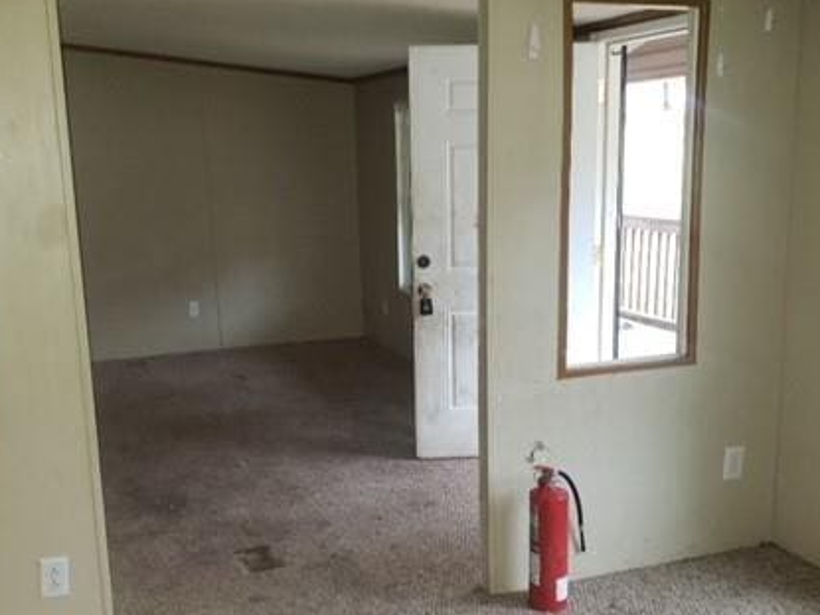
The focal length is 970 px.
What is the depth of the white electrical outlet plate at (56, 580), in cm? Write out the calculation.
Opposite edges: (55, 556), (55, 599)
Actual size: about 12.4 cm
Apparent size = 599 - 556 = 43 px
Depth = focal length * actual size / apparent size = 970 * 12.4 / 43 = 279.7 cm
